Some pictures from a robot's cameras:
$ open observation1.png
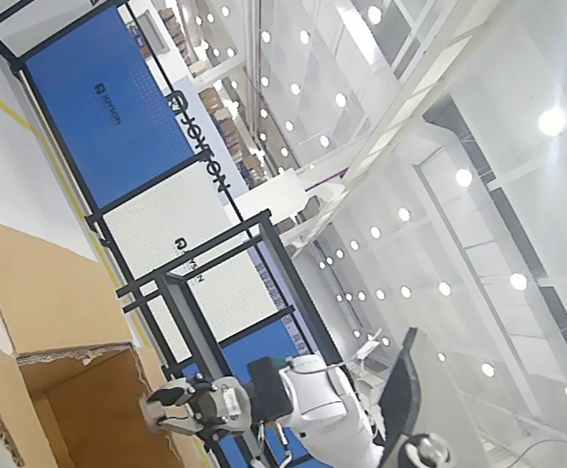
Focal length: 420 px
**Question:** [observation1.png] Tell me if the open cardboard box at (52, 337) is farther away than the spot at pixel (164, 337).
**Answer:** No

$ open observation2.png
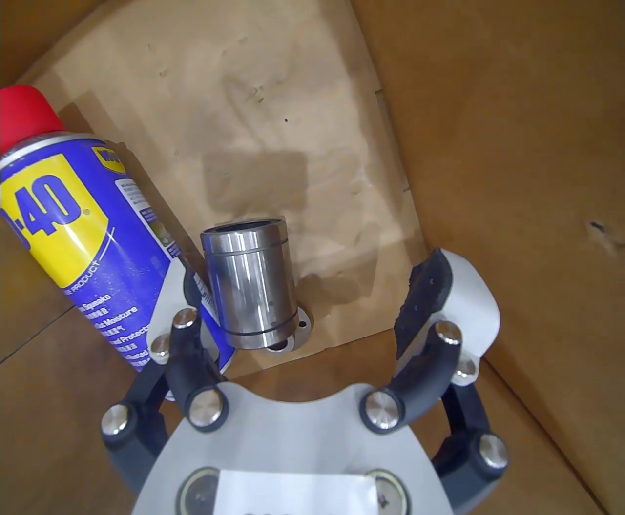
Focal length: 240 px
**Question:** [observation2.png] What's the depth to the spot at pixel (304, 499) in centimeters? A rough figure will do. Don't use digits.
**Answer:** Four centimetres

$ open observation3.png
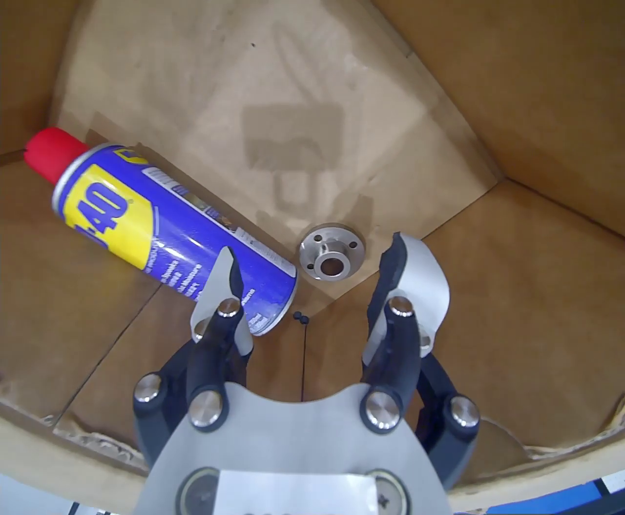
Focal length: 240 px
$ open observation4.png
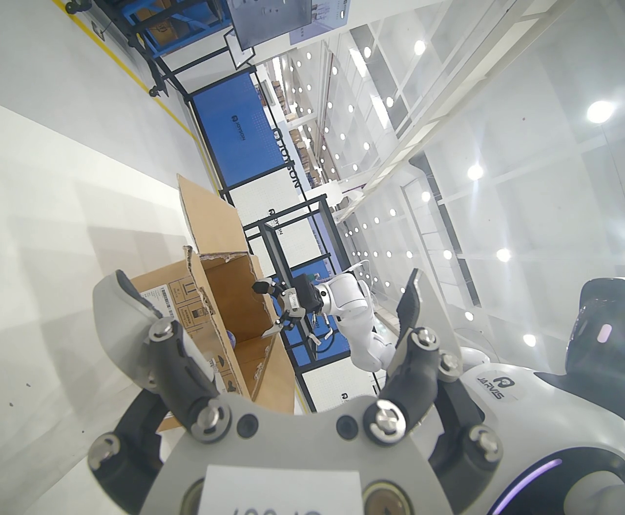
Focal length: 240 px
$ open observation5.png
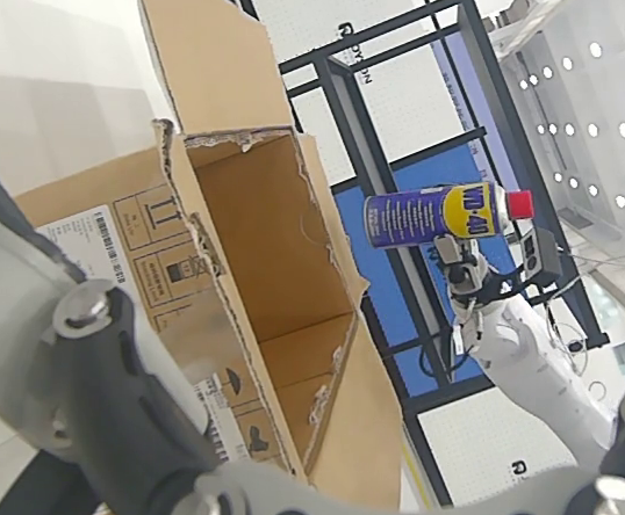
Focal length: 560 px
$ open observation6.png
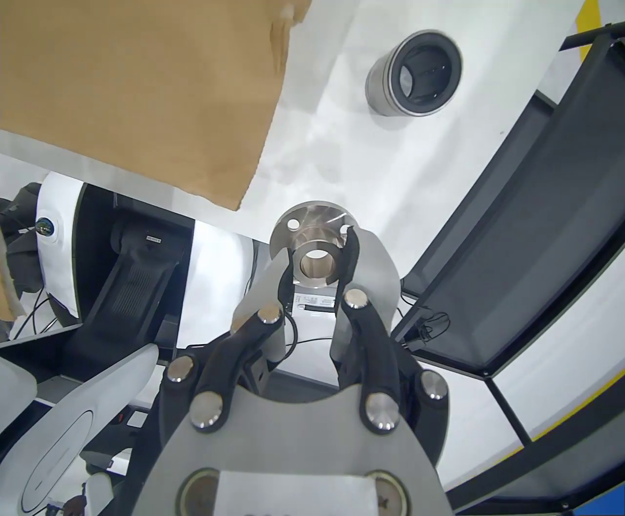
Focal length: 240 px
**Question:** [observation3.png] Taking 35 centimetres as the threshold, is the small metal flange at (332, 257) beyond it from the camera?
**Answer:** No

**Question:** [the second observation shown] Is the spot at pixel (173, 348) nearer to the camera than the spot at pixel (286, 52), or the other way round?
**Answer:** The spot at pixel (173, 348)

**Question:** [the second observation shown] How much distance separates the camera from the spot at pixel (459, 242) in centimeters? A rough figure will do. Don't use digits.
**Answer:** Twelve centimetres

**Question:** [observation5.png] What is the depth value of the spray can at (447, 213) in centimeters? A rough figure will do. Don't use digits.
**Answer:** Sixty-three centimetres

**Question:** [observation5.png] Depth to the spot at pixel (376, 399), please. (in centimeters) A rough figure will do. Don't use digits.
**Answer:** Fifty-eight centimetres

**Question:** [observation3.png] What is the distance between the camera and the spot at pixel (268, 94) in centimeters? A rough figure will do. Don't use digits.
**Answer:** Fourteen centimetres

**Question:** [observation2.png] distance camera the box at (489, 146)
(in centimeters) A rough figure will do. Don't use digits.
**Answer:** Seven centimetres

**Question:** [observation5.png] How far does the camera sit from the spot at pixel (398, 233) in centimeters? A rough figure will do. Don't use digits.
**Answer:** Sixty-five centimetres

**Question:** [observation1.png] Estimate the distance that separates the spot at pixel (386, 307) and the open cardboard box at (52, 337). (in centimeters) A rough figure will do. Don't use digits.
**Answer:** Six hundred fifty-six centimetres

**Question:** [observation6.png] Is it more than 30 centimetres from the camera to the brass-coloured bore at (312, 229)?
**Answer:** No

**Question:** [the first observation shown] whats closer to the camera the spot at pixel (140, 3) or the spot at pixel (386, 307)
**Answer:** The spot at pixel (140, 3)

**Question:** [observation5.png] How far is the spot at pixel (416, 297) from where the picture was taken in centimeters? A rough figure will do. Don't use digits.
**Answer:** One hundred twenty-one centimetres

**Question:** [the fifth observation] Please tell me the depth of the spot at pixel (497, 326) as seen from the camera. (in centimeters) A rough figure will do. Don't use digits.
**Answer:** Seventy centimetres

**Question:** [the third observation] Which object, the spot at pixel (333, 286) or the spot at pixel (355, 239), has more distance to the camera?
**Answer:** The spot at pixel (333, 286)

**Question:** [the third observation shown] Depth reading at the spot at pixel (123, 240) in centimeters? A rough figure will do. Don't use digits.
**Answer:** Thirteen centimetres

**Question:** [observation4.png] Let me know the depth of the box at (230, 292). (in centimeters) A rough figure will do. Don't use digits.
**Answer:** Sixty centimetres

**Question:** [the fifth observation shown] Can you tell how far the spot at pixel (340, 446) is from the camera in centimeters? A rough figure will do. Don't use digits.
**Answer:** Forty-five centimetres

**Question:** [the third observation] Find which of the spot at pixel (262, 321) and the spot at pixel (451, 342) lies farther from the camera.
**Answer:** The spot at pixel (262, 321)

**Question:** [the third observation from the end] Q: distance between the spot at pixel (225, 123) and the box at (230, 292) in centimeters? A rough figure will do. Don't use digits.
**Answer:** Three hundred sixty centimetres

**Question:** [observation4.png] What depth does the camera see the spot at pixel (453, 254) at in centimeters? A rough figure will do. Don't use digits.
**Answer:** Four hundred ninety-six centimetres

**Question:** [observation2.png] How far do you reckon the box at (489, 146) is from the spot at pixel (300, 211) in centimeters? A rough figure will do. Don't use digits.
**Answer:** Eleven centimetres

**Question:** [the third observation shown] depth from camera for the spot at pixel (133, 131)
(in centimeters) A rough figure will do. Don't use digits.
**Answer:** Sixteen centimetres

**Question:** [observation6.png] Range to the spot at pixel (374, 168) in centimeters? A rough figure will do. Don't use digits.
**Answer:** Twenty-five centimetres

